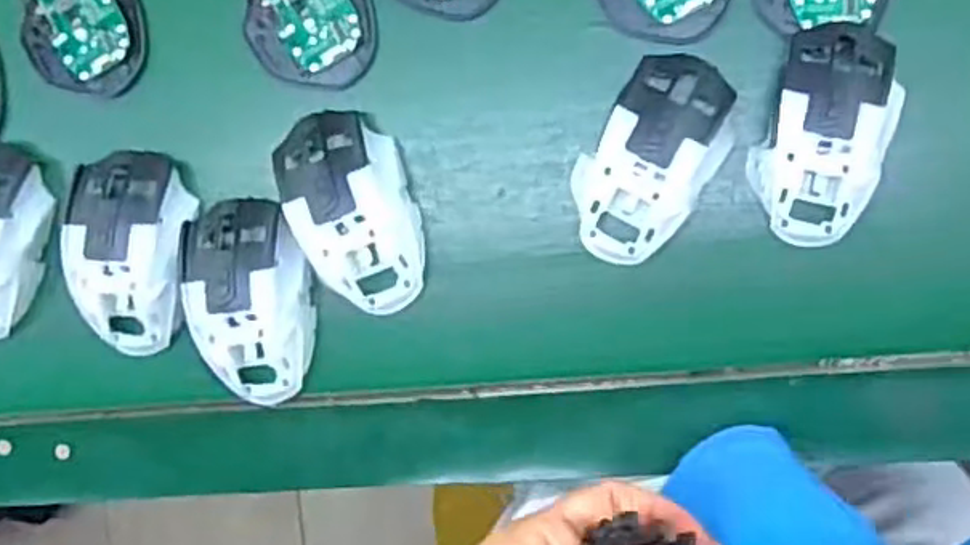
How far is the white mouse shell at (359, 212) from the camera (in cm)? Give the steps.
Opposite edges: (318, 111), (387, 315)
Real span ≈ 11.9 cm
Span in pixels = √((387 - 318)² + (315 - 111)²) = 215 px
Focal length ≈ 920 px
Distance = focal length × real span / span in pixels = 920 × 11.9 / 215 = 50.9 cm
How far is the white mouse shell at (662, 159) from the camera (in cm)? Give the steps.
Opposite edges: (712, 64), (591, 254)
Real span ≈ 12.0 cm
Span in pixels = √((712 - 591)² + (254 - 64)²) = 225 px
Distance = focal length × real span / span in pixels = 920 × 12.0 / 225 = 49.1 cm
